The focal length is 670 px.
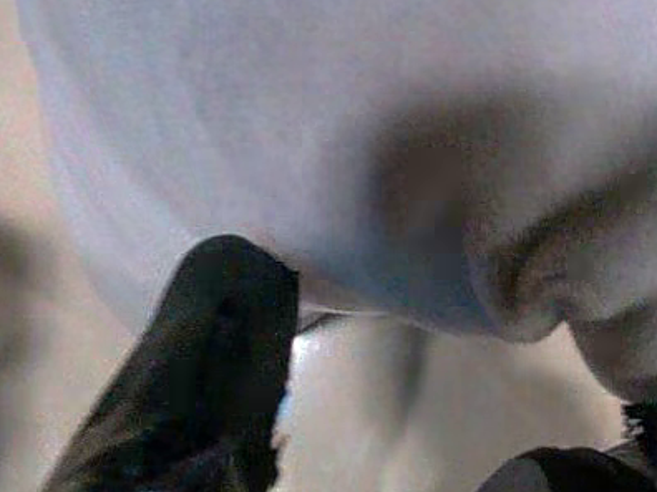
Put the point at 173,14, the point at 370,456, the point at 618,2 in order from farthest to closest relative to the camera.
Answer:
the point at 370,456
the point at 173,14
the point at 618,2

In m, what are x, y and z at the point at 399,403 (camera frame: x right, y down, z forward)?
(0.053, 0.117, 0.492)

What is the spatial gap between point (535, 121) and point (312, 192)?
0.095 feet

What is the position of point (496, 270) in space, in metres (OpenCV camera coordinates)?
(0.018, 0.003, 0.069)

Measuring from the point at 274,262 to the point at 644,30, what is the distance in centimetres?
4.7

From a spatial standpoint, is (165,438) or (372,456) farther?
(372,456)

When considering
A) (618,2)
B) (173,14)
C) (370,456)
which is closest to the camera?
(618,2)

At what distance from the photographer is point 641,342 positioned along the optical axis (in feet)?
0.213

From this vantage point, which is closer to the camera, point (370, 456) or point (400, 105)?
point (400, 105)

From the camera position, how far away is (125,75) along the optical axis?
101 mm

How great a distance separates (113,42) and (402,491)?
44.8 cm

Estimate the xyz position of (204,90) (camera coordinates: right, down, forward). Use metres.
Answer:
(-0.015, -0.020, 0.085)

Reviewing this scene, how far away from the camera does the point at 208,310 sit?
0.074 meters

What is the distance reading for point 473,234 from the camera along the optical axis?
6.9 cm

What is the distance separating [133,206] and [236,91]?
0.191 ft

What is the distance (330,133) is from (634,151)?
0.032 m

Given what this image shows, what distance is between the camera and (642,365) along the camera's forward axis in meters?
0.067

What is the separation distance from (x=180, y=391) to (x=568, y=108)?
0.046 meters

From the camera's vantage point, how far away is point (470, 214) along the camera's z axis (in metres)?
0.068

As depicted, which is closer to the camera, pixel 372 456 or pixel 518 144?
pixel 518 144

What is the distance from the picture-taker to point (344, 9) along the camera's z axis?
2.70 inches

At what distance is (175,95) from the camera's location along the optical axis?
0.300 ft

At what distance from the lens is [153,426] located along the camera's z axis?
0.208 ft
